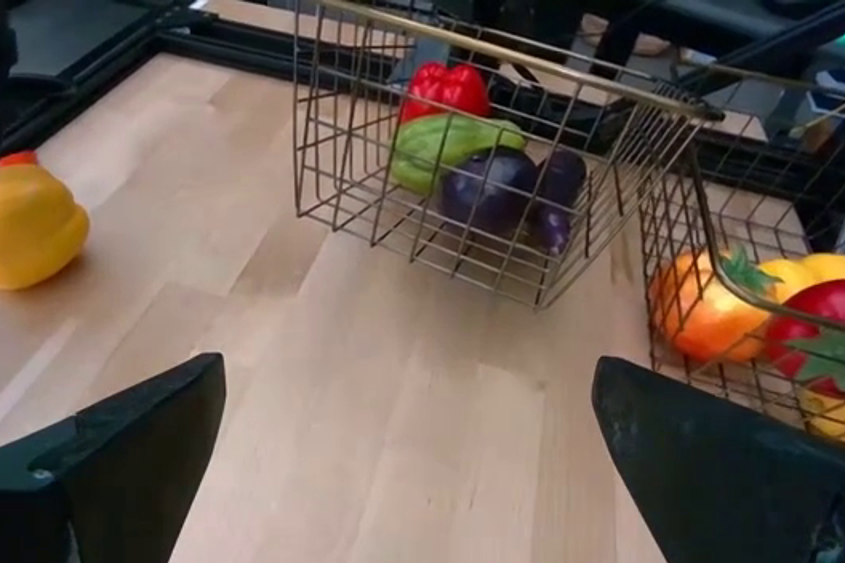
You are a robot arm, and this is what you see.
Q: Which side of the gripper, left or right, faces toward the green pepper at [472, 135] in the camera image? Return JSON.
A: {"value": "right"}
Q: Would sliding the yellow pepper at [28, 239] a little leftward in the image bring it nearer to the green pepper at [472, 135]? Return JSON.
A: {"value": "no"}
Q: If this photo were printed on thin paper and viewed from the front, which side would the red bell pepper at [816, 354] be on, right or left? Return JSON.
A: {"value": "right"}
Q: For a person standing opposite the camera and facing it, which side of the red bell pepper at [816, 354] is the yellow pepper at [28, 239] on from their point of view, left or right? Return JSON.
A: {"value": "right"}
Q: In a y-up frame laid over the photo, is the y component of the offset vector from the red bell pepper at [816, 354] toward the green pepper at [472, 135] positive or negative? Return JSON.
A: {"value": "positive"}
